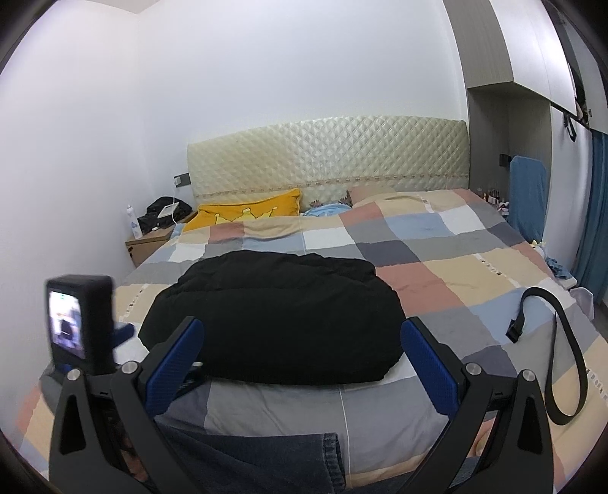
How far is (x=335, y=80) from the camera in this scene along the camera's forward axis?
106.3cm

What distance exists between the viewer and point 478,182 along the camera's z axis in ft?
3.703

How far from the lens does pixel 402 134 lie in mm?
1078

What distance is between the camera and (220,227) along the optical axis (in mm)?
1065

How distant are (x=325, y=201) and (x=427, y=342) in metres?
1.256

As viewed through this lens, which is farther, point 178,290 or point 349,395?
point 178,290

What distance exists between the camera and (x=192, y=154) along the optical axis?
50.00 inches

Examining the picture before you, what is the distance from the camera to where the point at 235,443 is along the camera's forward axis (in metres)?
0.269

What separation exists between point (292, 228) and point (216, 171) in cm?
66.7

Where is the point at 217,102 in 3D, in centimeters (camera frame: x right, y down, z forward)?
(-52.7, -92.9, 117.5)

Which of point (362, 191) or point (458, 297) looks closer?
point (458, 297)

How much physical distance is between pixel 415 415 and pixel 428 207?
2.912 feet

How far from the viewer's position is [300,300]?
1.325ft

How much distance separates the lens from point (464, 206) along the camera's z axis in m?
0.882

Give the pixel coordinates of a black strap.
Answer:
[577,356]

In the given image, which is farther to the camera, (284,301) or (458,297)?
(458,297)

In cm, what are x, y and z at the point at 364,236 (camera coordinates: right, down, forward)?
(24.2, -5.9, 88.9)

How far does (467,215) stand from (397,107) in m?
0.737
